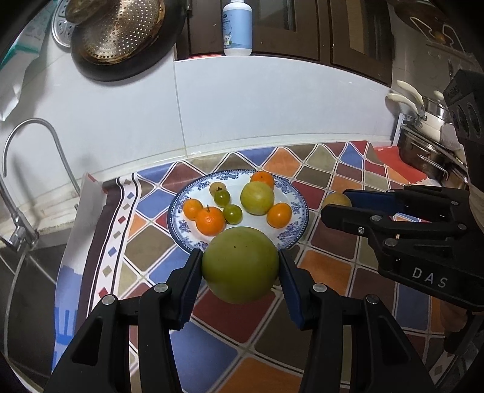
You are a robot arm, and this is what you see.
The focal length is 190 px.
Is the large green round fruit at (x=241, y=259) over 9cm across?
No.
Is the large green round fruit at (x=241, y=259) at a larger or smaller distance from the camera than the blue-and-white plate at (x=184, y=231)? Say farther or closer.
Closer.
